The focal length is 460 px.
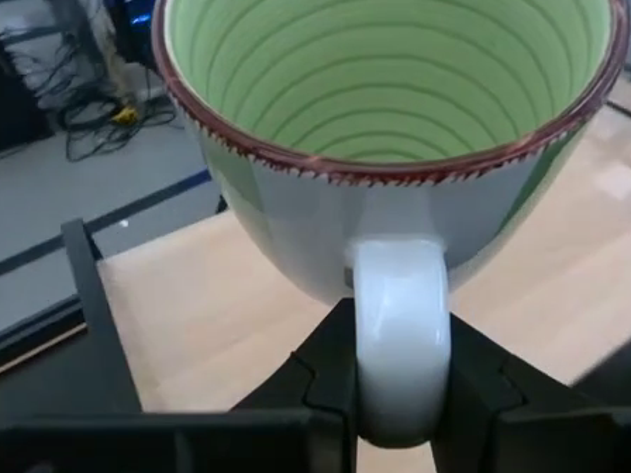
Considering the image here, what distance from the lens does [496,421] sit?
5.6 cm

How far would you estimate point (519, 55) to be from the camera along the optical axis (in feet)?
0.346

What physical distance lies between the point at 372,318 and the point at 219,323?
184 mm

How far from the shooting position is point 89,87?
2.231 m

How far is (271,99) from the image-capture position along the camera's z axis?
12.4cm

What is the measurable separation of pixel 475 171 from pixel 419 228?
0.045ft

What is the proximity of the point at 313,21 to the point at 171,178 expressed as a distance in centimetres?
177.2

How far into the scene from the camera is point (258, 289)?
25.4 centimetres

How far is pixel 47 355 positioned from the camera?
403mm

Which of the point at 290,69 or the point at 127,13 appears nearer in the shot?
the point at 290,69

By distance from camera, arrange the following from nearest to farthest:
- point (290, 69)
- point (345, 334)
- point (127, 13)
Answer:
point (345, 334)
point (290, 69)
point (127, 13)

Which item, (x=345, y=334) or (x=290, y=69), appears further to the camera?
(x=290, y=69)

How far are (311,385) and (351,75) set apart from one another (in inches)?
3.70

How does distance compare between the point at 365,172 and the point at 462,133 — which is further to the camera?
the point at 462,133

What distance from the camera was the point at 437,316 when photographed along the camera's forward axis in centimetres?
6.9

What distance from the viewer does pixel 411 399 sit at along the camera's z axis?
0.225 ft

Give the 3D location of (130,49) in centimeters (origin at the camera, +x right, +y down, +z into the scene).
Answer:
(-77.6, -78.5, 197.3)

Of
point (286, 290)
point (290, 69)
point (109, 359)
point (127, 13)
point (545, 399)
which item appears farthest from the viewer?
point (127, 13)

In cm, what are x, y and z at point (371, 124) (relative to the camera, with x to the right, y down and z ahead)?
(1.7, -3.4, 14.0)

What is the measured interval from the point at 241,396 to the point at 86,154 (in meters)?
1.968

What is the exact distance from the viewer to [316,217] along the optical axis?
0.072 metres

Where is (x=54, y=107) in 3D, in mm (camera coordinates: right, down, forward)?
(-1146, -567, 2081)

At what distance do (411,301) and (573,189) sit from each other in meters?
0.285
